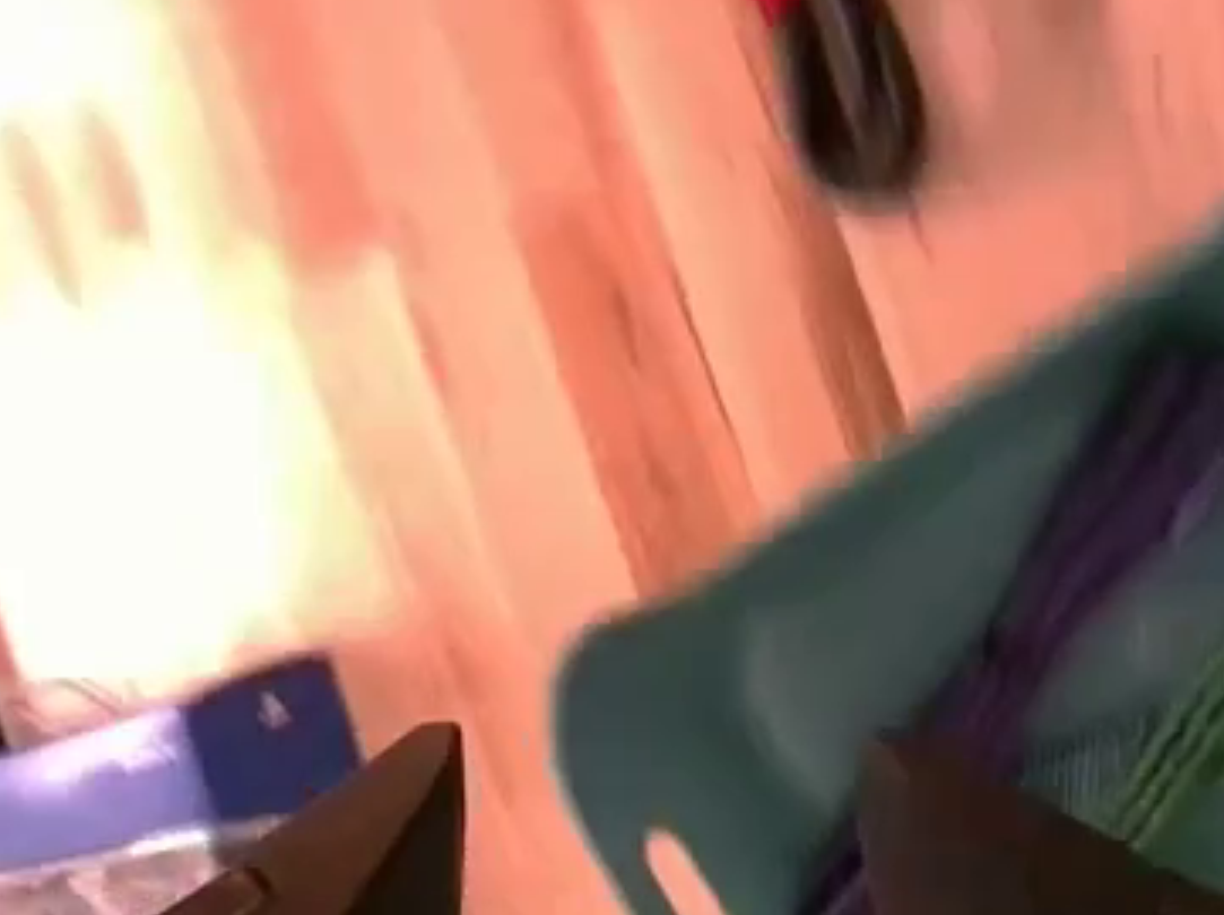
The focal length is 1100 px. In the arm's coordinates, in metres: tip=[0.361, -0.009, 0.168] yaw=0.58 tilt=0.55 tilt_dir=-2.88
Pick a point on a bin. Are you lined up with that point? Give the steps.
Bin: pixel (652, 699)
Going straight down, the gripper lands at: (1015, 550)
Error right in the picture: about -0.087 m
Error up in the picture: about -0.043 m
Picture right, in the arm's axes = (cos(yaw), sin(yaw)) = (cos(0.58), sin(0.58)) = (0.836, 0.548)
Picture up, in the arm's axes = (-sin(yaw), cos(yaw)) = (-0.548, 0.836)
Move = error right * picture right + error up * picture up = -0.087 * (0.836, 0.548) + (-0.043) * (-0.548, 0.836) = (-0.049, -0.084) m
Target = tip + move = (0.361, -0.009) + (-0.049, -0.084) = (0.312, -0.093) m
Distance to move = sqrt((-0.049)^2 + (-0.084)^2) = 0.097 m
Lined up (within 0.02 m)? 0.097 >= 0.02, so no
